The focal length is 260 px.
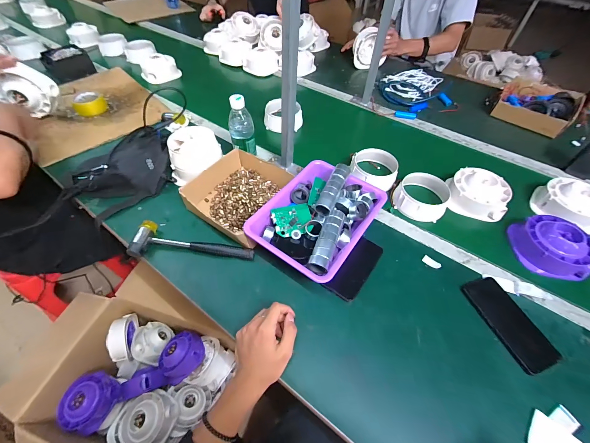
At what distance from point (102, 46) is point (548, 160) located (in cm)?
176.7

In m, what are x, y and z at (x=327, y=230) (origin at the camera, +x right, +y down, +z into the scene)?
(0.062, 0.018, 0.500)

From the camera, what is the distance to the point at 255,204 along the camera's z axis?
0.619m

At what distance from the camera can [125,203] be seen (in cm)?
62.0

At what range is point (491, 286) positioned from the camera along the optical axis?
1.678ft

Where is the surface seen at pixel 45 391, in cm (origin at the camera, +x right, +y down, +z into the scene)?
(-66.4, 45.4, 69.7)

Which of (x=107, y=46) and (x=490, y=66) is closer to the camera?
(x=107, y=46)

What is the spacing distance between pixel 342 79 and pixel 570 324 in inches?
43.25

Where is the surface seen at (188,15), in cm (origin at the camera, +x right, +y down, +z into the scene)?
(-61.5, -119.0, 151.4)

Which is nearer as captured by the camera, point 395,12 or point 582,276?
point 582,276

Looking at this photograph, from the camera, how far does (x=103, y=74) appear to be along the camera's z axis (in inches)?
39.73

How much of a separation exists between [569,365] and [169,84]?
4.433 feet

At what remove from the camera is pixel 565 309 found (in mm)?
481

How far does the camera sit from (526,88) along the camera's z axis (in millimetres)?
951

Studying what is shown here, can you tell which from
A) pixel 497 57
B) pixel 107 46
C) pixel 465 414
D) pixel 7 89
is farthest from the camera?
pixel 497 57

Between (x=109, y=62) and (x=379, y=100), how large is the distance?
4.010 feet

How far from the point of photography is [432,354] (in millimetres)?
437

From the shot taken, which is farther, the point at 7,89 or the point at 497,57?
the point at 497,57

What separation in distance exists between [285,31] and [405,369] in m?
0.623

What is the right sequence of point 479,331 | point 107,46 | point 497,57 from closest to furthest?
point 479,331
point 107,46
point 497,57

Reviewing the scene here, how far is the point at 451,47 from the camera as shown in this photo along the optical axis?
43.66 inches

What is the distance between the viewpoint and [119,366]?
2.858 feet

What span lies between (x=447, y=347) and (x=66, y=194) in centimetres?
90.3
